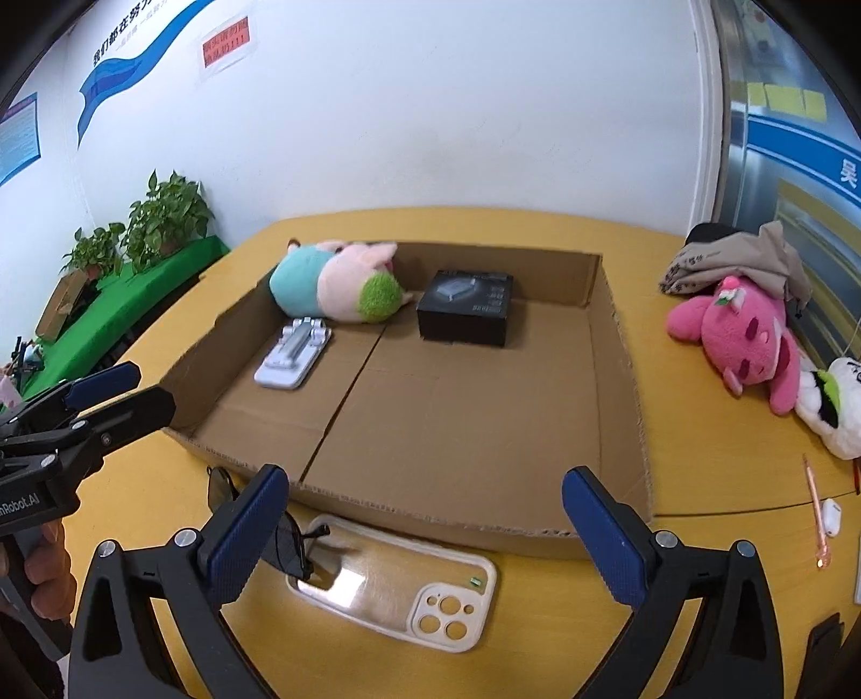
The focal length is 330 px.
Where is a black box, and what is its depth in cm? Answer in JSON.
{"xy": [466, 315], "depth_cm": 35.1}
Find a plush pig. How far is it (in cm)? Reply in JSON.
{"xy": [339, 283], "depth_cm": 37.4}
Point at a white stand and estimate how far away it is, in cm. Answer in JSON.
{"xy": [294, 352], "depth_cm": 36.6}
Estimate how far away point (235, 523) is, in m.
0.068
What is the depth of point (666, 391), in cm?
30.2
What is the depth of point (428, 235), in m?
0.677
